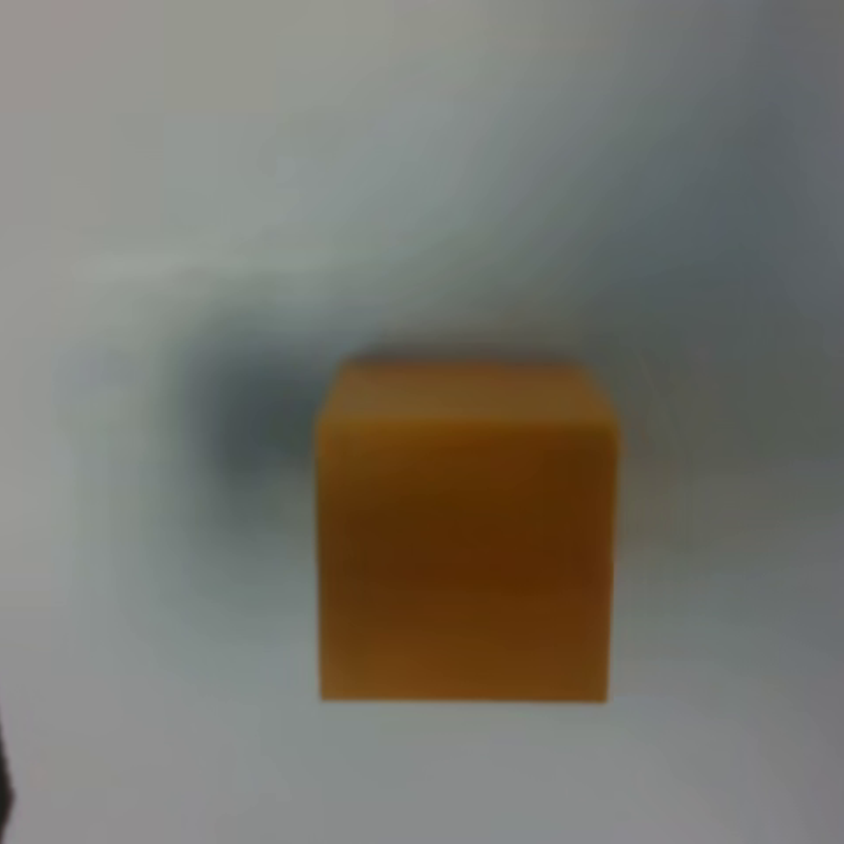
<question>Would you mind estimating how wide the cube is? Round it.</question>
<answer>~4 cm</answer>
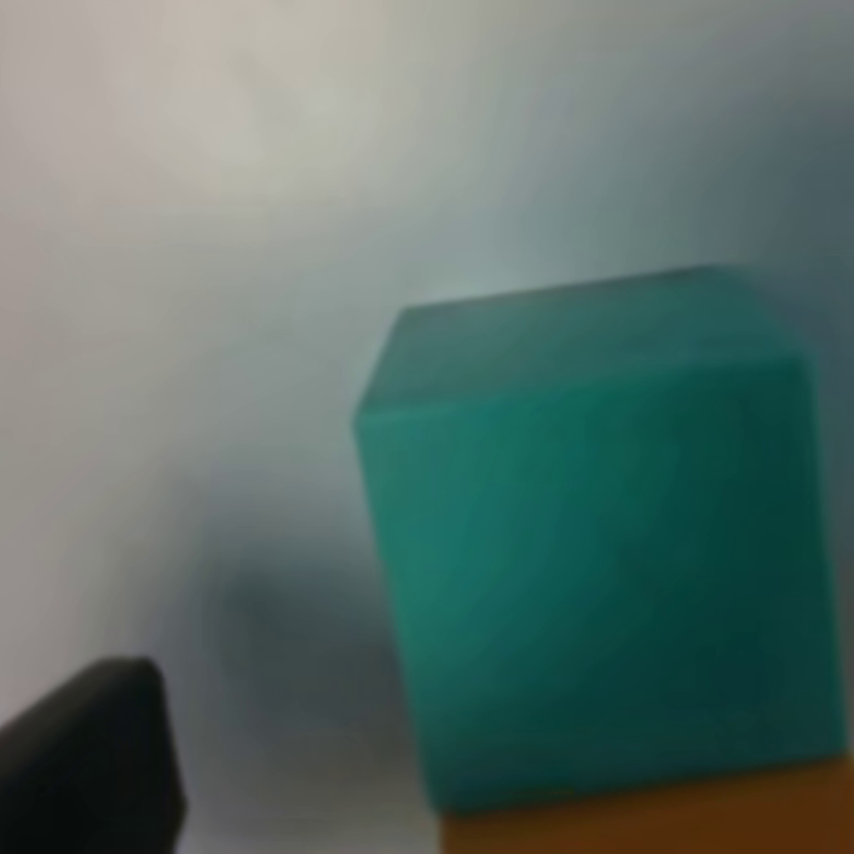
<question>Would you mind estimating how wide the teal cube at x=602, y=542 is? Round it.</question>
<answer>~4 cm</answer>
